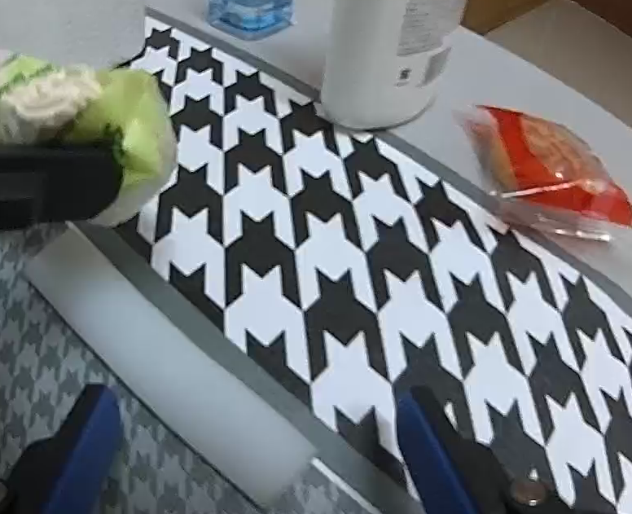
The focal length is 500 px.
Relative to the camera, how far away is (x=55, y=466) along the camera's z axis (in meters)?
0.072

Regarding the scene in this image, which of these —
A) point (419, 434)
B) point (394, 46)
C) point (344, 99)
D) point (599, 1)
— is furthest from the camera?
point (599, 1)

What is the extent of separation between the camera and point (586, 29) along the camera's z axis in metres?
2.511

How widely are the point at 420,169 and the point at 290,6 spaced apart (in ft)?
0.449

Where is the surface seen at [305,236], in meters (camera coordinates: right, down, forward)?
(-0.004, -0.007, 0.177)

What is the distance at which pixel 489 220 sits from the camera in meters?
0.197

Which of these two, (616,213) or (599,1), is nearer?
(616,213)

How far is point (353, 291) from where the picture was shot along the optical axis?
0.166 metres

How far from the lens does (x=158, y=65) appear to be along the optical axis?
0.236m

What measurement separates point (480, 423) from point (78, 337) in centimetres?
12.6

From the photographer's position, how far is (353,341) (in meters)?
0.153

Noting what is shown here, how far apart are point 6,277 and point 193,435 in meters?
0.088

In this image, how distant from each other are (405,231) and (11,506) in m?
0.156

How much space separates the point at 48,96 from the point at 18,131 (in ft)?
0.038

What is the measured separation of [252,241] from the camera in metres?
0.172

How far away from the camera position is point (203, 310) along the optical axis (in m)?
0.153

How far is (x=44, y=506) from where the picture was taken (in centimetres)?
6.3

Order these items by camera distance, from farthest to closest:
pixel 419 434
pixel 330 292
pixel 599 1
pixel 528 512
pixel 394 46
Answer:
pixel 599 1
pixel 394 46
pixel 330 292
pixel 419 434
pixel 528 512

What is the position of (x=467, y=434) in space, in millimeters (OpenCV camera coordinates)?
(46, 53, 139)

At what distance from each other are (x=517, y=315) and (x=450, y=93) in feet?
0.450

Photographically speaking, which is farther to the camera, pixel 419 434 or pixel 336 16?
pixel 336 16

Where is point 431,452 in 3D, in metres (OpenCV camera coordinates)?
(0.024, 0.039, 0.094)

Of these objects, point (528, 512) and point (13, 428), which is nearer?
point (528, 512)
